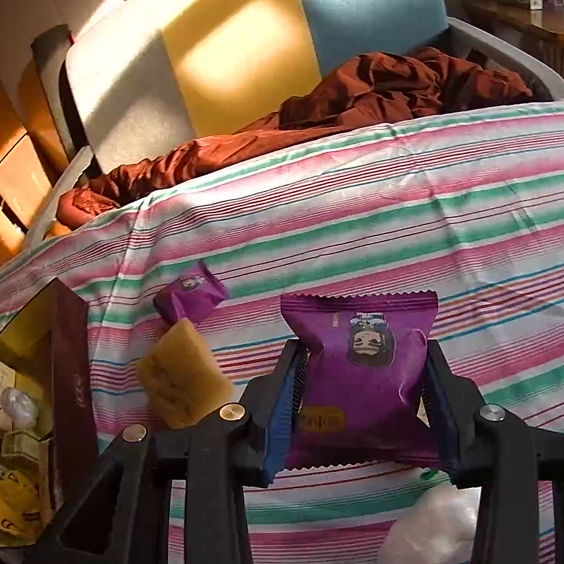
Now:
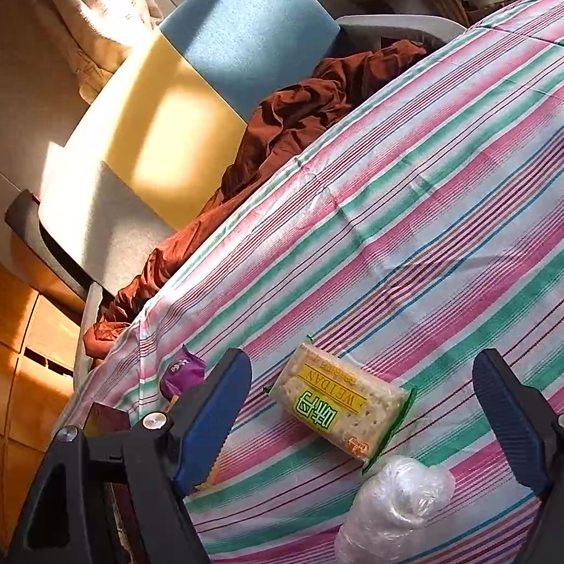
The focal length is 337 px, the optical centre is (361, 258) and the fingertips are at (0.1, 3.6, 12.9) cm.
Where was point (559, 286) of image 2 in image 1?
out of view
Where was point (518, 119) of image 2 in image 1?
out of view
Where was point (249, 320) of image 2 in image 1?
[298, 266]
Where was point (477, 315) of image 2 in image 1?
[554, 358]
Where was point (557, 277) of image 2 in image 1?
out of view
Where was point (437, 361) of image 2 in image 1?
[511, 386]
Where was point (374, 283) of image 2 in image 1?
[463, 289]
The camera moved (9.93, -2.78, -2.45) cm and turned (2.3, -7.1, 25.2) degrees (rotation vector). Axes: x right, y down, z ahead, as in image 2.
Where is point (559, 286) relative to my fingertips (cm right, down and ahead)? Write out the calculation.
In image 1: out of view, so can't triangulate
Depth by eye ≈ 17.7 cm
Right of the camera ≈ 12.0 cm
Down from the camera ≈ 1.7 cm
Offset = (right, down, depth) - fingertips = (12.0, 1.7, 17.7) - (0.1, 3.6, 12.9) = (11.9, -1.9, 4.8) cm
Would closing now pinch that exact spot? no
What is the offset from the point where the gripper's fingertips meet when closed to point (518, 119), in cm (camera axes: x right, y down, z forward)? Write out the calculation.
In image 1: out of view, so can't triangulate
Depth by eye ≈ 26.3 cm
Right of the camera ≈ 14.2 cm
Down from the camera ≈ -12.6 cm
Offset = (right, down, depth) - fingertips = (14.2, -12.6, 26.3) - (0.1, 3.6, 12.9) = (14.1, -16.2, 13.4) cm
Would closing now pinch that exact spot? no
